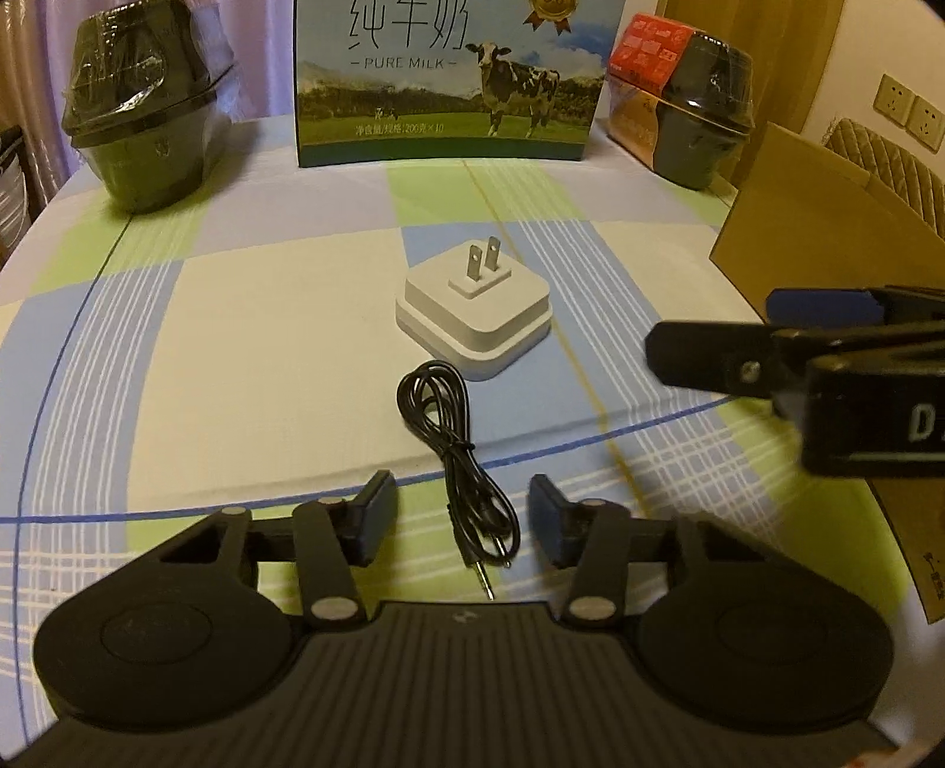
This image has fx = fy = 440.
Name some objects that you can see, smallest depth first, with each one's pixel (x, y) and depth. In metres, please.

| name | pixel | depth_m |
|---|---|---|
| black audio cable | [433, 400] | 0.187 |
| white power adapter | [478, 313] | 0.189 |
| black plastic food container | [681, 102] | 0.330 |

